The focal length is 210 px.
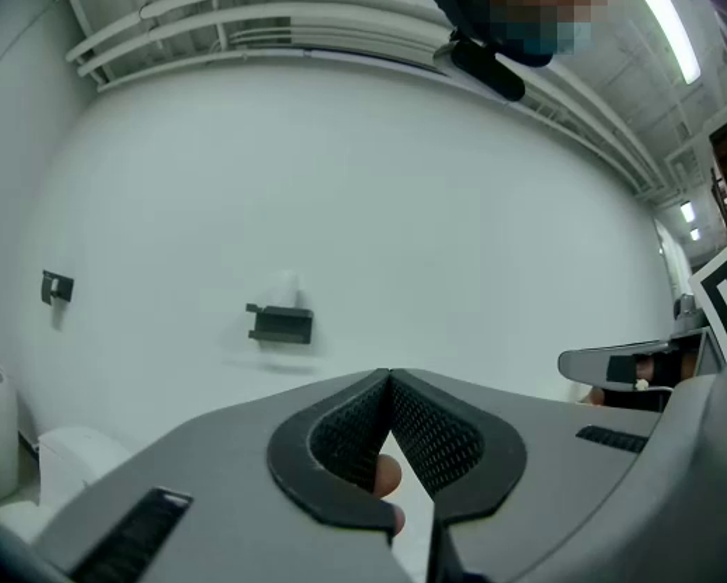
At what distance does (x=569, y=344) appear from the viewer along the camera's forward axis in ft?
2.35

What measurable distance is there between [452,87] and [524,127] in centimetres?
60.8

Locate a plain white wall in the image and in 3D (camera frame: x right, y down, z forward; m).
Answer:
[352, 190], at (-0.042, -0.360, 0.705)

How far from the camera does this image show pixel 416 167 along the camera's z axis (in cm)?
76.4

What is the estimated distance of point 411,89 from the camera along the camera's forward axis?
0.89 m

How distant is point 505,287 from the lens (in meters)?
0.72

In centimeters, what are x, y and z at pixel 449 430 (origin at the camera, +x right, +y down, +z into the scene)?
(3.0, 5.1, 6.7)

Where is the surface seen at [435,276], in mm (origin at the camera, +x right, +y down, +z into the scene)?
(244, -50, 687)

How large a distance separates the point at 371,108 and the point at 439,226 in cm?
69.6

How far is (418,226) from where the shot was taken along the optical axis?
713 mm

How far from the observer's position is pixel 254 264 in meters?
0.62

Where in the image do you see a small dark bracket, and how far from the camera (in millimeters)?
(282, 325), 584 millimeters

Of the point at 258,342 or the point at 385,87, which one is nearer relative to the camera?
the point at 258,342

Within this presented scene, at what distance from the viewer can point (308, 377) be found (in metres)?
0.58

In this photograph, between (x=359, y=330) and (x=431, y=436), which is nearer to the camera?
(x=431, y=436)

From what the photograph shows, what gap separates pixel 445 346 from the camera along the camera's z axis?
647mm

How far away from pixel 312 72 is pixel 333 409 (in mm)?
1484

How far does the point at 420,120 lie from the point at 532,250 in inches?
33.37

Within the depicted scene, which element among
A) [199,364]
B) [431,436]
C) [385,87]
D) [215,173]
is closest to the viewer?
[431,436]
